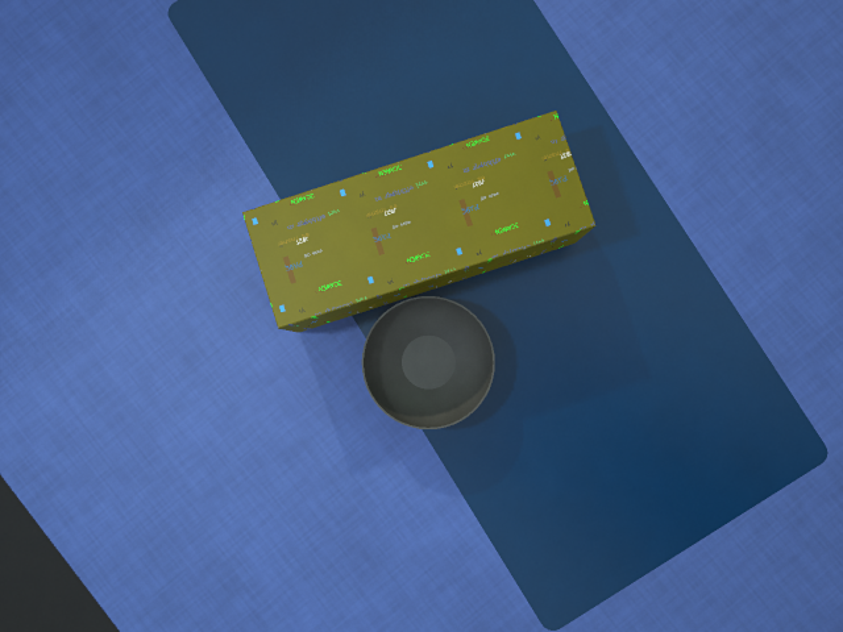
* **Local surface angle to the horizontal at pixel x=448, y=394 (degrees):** 33
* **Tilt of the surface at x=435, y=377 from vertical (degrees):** 90
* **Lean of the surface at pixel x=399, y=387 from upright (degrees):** 57
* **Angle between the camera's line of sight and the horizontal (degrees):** 86
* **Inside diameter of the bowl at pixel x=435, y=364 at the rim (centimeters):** 10
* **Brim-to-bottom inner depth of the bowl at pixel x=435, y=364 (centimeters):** 4
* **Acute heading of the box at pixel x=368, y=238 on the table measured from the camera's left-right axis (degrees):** 18
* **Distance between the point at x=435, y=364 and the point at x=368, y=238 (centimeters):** 13
